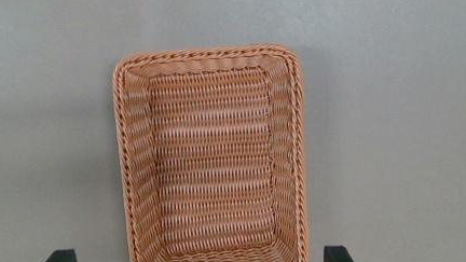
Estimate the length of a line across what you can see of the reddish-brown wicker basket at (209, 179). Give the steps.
Real size: about 24.0 cm
Edges: (123, 177), (303, 166)
Size in the image = sqrt((303 - 123)^2 + (177 - 166)^2) = 180 px
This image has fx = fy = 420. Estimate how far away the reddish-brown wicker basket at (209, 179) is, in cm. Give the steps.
Distance = focal length * real size / size in the image = 420 * 24.0 / 180 = 56.0 cm
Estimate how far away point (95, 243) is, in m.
0.63
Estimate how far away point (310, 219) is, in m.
0.63
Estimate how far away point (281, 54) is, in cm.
53.7
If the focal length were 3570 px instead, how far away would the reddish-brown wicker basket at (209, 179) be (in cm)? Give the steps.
Distance = focal length * real size / size in the image = 3570 * 24.0 / 180 = 476.0 cm
